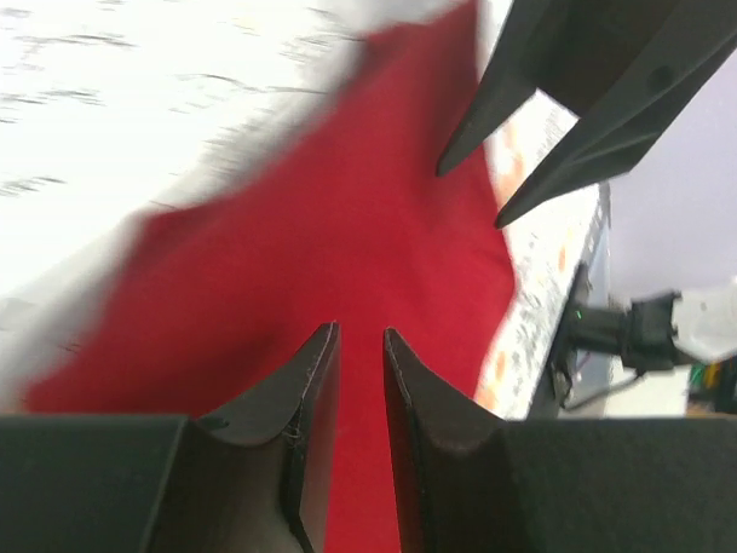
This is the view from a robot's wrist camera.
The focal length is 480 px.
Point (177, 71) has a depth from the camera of 0.136 m.
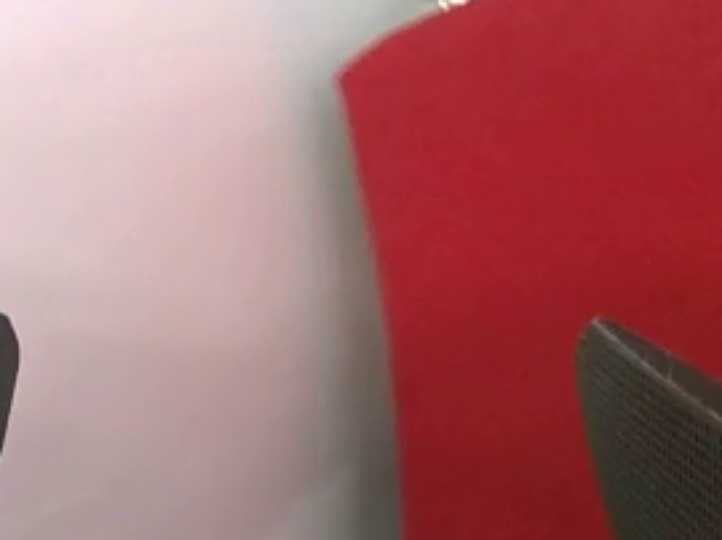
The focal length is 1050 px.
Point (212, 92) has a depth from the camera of 0.249 m.
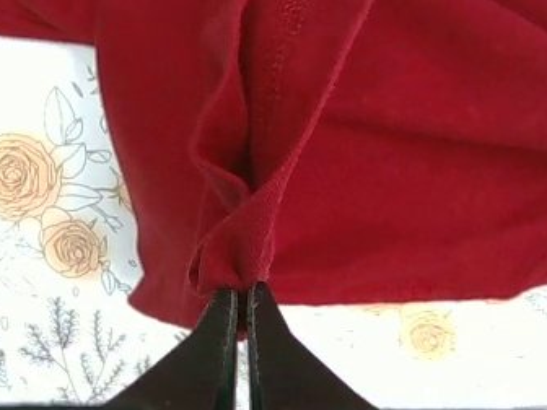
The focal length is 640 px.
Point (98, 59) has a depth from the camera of 0.253 m.
